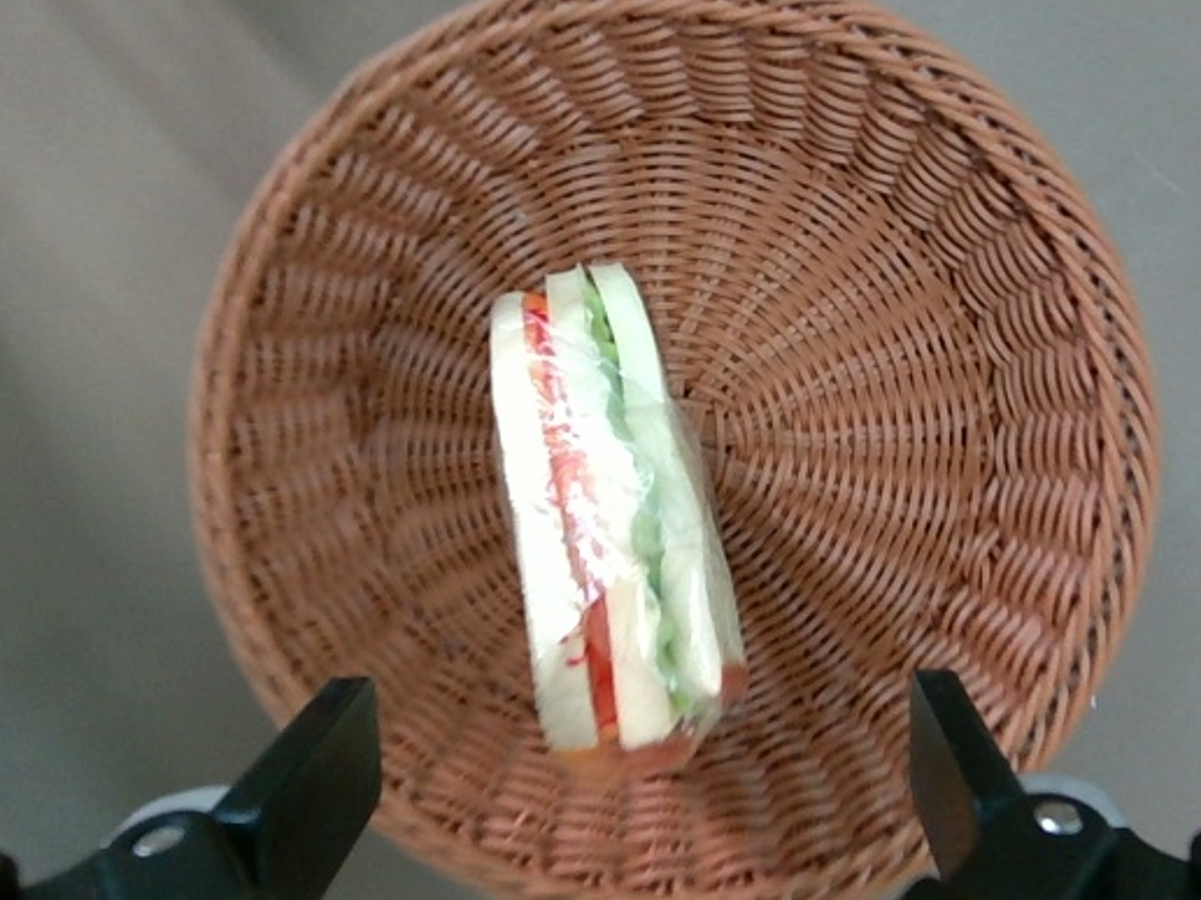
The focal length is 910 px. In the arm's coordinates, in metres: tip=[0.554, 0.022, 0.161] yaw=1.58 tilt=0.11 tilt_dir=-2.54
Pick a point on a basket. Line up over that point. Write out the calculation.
Basket: pixel (885, 250)
Spot straight below the gripper: (671, 547)
Gap right in the picture ≈ 0.066 m
Gap up in the picture ≈ 0.077 m
Picture right, in the arm's axes = (cos(yaw), sin(yaw)) = (cos(1.58), sin(1.58)) = (-0.009, 1.000)
Picture up, in the arm's axes = (-sin(yaw), cos(yaw)) = (-1.000, -0.009)
Move = gap right × picture right + gap up × picture up = 0.066 × (-0.009, 1.000) + 0.077 × (-1.000, -0.009) = (-0.078, 0.065) m
New position = tip + move = (0.554, 0.022) + (-0.078, 0.065) = (0.476, 0.087) m
Distance to move = √((-0.078)² + 0.065²) = 0.102 m
Lined up to begin with (within 0.02 m)? 0.102 ≥ 0.02, so no
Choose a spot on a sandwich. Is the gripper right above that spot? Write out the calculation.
Sandwich: pixel (608, 510)
Spot straight below the gripper: (671, 547)
Gap right in the picture ≈ -0.016 m
Gap up in the picture ≈ 0.007 m
Picture right, in the arm's axes = (cos(yaw), sin(yaw)) = (cos(1.58), sin(1.58)) = (-0.009, 1.000)
Picture up, in the arm's axes = (-sin(yaw), cos(yaw)) = (-1.000, -0.009)
Move = gap right × picture right + gap up × picture up = -0.016 × (-0.009, 1.000) + 0.007 × (-1.000, -0.009) = (-0.007, -0.016) m
New position = tip + move = (0.554, 0.022) + (-0.007, -0.016) = (0.547, 0.006) m
Distance to move = √((-0.007)² + (-0.016)²) = 0.017 m
Lined up (within 0.02 m)? 0.017 < 0.02, so yes
